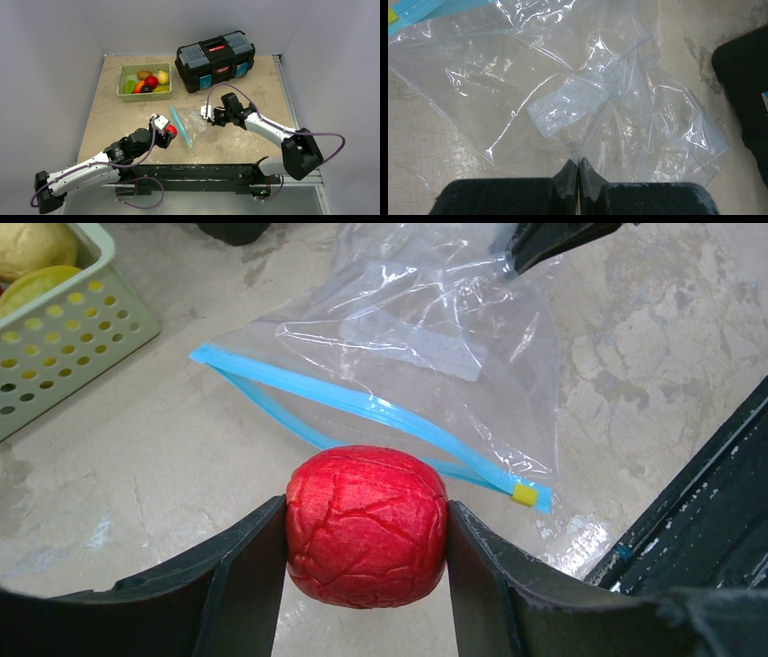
How long would a straight line from the red crackled fake fruit at pixel (367,525) to pixel (472,319) be? I need it in inches.
Answer: about 10.5 inches
What's the distance between pixel (174,261) and pixel (677,280)? I need it in inches.
Answer: about 18.7 inches
Could you tell me how far apart pixel (739,429) and pixel (339,562) really are? I need it in inches.
Answer: about 14.1 inches
distance from camera to pixel (472,319)? I need it in inches.
Answer: about 13.5 inches
